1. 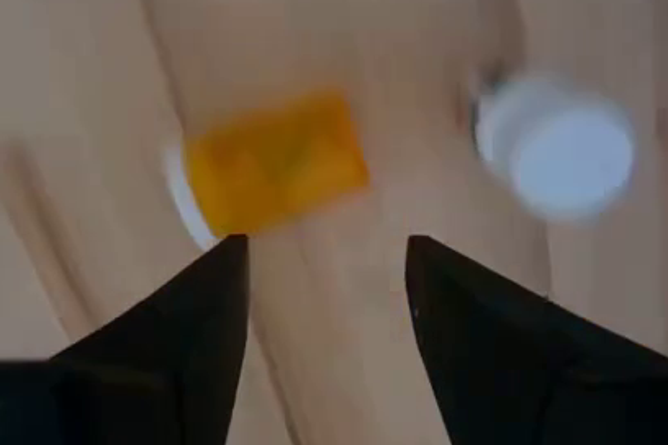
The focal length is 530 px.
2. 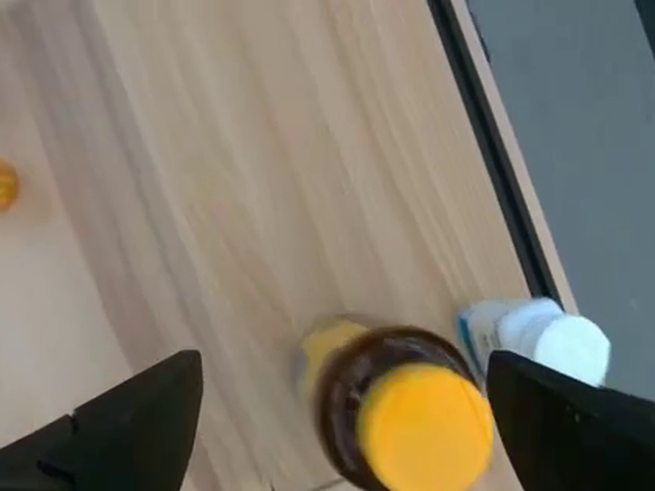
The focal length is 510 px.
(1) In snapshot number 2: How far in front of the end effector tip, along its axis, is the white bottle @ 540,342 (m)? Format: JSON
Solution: {"value_m": 0.118}
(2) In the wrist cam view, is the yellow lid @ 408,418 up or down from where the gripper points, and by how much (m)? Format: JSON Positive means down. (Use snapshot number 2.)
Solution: {"down_m": 0.050}
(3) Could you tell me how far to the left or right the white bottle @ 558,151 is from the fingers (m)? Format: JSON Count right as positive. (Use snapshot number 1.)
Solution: {"right_m": 0.068}
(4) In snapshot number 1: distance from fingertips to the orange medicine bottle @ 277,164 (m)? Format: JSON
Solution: {"value_m": 0.089}
